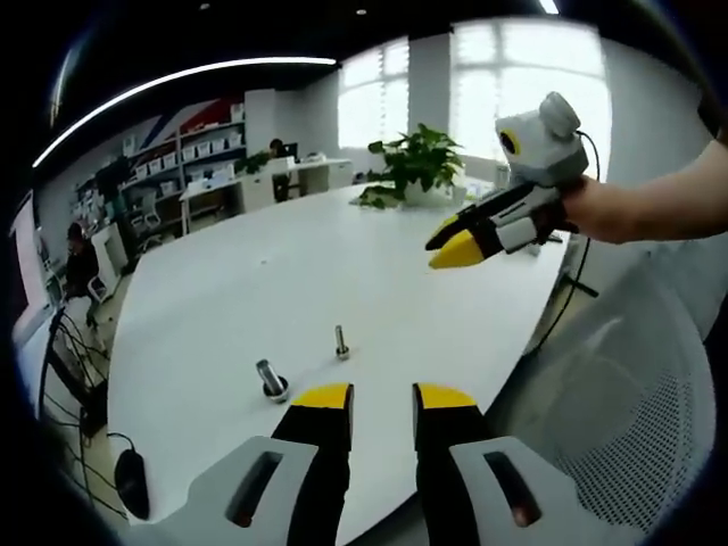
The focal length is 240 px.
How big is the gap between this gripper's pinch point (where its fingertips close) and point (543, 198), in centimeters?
18.0

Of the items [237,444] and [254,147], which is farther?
[254,147]

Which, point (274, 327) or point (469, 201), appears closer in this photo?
point (274, 327)

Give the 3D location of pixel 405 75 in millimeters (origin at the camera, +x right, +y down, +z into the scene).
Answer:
(355, -2803, 2456)

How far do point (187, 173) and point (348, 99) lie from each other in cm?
351.8

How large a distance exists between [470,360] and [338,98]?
4822mm

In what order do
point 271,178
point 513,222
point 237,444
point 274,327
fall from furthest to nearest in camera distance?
1. point 271,178
2. point 274,327
3. point 237,444
4. point 513,222

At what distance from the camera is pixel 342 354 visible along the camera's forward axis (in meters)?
0.33

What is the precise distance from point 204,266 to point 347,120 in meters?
4.11

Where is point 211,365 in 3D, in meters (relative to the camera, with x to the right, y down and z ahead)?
(-0.268, 0.140, 0.295)

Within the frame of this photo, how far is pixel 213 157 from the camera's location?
3637mm

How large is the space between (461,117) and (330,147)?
2.92 meters

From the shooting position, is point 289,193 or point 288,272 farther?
point 289,193

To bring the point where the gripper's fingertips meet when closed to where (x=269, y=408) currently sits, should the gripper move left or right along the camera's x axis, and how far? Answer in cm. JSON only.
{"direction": "left", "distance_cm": 13.9}

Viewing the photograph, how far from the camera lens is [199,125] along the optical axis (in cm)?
318.0

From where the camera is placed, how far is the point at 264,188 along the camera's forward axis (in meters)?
2.59

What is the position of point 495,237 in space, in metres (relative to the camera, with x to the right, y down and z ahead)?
(0.095, -0.033, 0.181)

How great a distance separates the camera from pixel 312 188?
3.59 meters

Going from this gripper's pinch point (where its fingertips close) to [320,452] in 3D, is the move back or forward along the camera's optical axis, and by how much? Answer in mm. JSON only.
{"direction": "back", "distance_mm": 67}

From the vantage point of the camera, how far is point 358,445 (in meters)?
0.22

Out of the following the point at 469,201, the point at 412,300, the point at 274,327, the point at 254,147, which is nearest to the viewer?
the point at 274,327

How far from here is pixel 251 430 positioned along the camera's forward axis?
0.727 feet

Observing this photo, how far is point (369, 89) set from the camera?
2996mm

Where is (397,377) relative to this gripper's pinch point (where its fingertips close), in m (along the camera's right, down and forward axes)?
(0.026, 0.083, 0.180)

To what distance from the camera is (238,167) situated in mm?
2701

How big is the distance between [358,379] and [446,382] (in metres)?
0.12

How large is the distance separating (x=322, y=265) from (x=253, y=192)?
2622 millimetres
